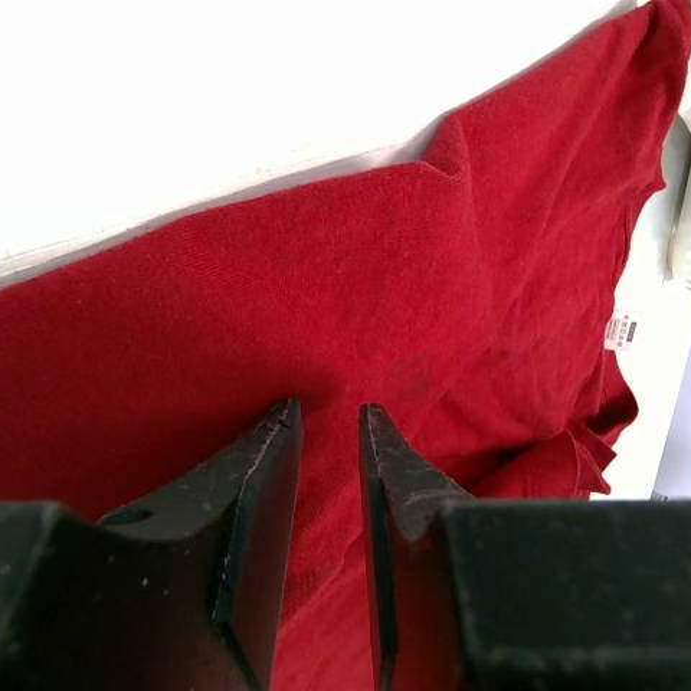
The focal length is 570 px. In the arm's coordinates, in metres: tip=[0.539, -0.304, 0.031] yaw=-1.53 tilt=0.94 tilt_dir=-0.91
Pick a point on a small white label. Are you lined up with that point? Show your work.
Small white label: at (624, 323)
Where the gripper would land, going straight down: (314, 408)
Gap right in the picture ≈ 0.277 m
Gap up in the picture ≈ -0.051 m, after correcting for the viewing angle (in raw pixels, the point is above the landing spot)
Picture right, in the arm's axes = (cos(yaw), sin(yaw)) = (cos(-1.53), sin(-1.53)) = (0.041, -0.999)
Picture up, in the arm's axes = (-sin(yaw), cos(yaw)) = (0.999, 0.041)
Move = gap right × picture right + gap up × picture up = 0.277 × (0.041, -0.999) + (-0.051) × (0.999, 0.041) = (-0.040, -0.279) m
New position = tip + move = (0.539, -0.304) + (-0.040, -0.279) = (0.499, -0.583) m
Length of the move = √((-0.040)² + (-0.279)²) = 0.282 m
Lined up (within 0.02 m)? 0.282 ≥ 0.02, so no
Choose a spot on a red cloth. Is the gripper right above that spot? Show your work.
Red cloth: at (435, 287)
Where the gripper would land, going straight down: (314, 408)
Gap right in the picture ≈ 0.046 m
Gap up in the picture ≈ 0.024 m
Picture right, in the arm's axes = (cos(yaw), sin(yaw)) = (cos(-1.53), sin(-1.53)) = (0.041, -0.999)
Picture up, in the arm's axes = (-sin(yaw), cos(yaw)) = (0.999, 0.041)
Move = gap right × picture right + gap up × picture up = 0.046 × (0.041, -0.999) + 0.024 × (0.999, 0.041) = (0.026, -0.045) m
New position = tip + move = (0.539, -0.304) + (0.026, -0.045) = (0.565, -0.349) m
Length of the move = √(0.026² + (-0.045)²) = 0.052 m
Lined up (within 0.02 m)? 0.052 ≥ 0.02, so no
